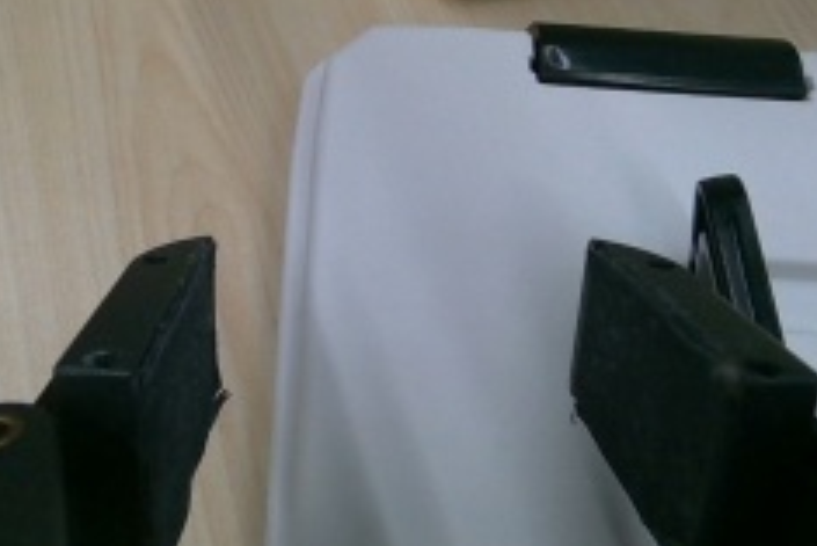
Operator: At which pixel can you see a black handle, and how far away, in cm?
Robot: (x=721, y=245), 11.8 cm
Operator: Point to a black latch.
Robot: (x=669, y=57)
